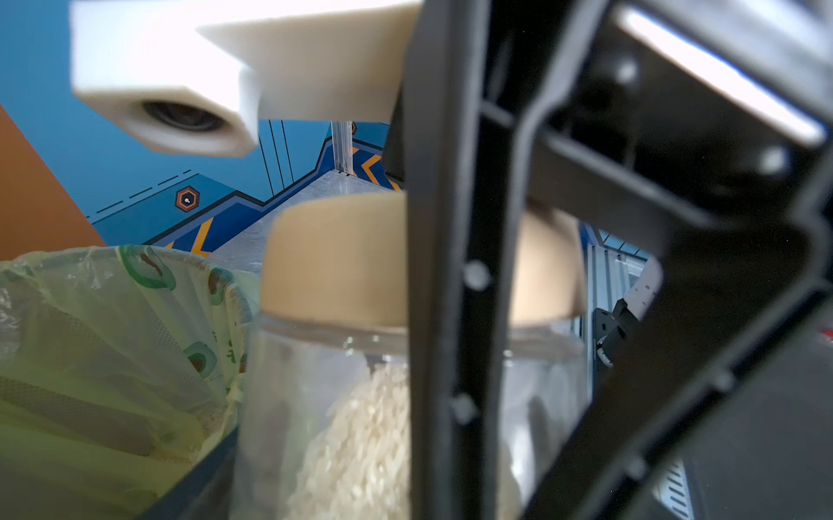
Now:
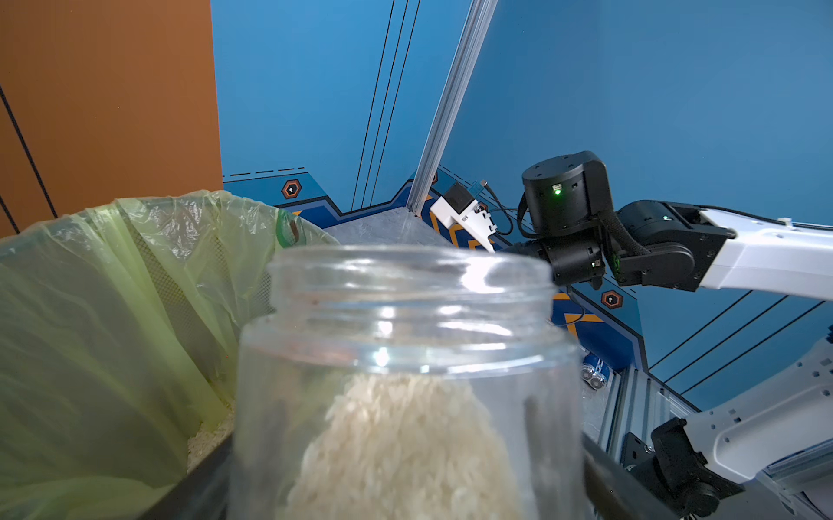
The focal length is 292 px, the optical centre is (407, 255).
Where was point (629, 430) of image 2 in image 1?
[596, 305]
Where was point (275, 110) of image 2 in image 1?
hidden
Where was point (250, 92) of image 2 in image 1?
[64, 104]
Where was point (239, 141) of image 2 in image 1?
[85, 170]
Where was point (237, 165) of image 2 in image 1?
[99, 200]
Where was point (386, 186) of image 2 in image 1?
[303, 155]
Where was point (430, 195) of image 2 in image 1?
[355, 147]
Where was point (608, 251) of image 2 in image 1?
moved
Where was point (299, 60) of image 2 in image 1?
hidden
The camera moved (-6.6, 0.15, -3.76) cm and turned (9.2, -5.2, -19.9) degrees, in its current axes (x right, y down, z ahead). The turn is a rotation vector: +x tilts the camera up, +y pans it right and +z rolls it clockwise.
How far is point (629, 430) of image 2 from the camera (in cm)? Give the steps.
In image 1: (596, 305)
Lens distortion: small, but non-square pixels can throw off triangulation
Estimated depth ~ 56.8 cm
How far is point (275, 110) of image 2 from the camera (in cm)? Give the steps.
In image 1: hidden, so can't triangulate
Estimated depth ~ 51.4 cm
